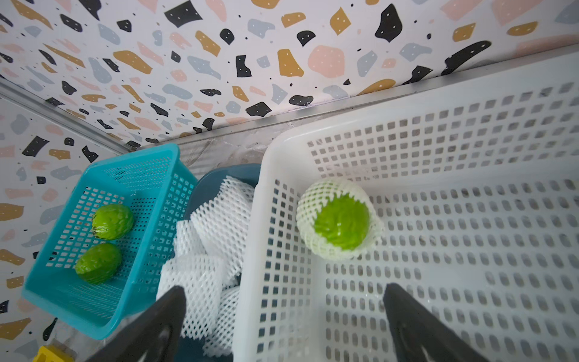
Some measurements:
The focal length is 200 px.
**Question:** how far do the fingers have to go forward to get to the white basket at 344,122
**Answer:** The white basket at 344,122: 5.8in.

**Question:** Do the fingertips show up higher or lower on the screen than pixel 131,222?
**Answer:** The fingertips are lower in the photo.

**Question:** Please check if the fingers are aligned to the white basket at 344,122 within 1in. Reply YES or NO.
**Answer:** NO

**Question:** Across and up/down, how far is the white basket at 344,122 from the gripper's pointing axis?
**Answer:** Move 2.3in to the right and 1.7in up.

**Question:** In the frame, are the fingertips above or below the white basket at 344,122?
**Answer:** The fingertips appear below the white basket at 344,122 in the frame.

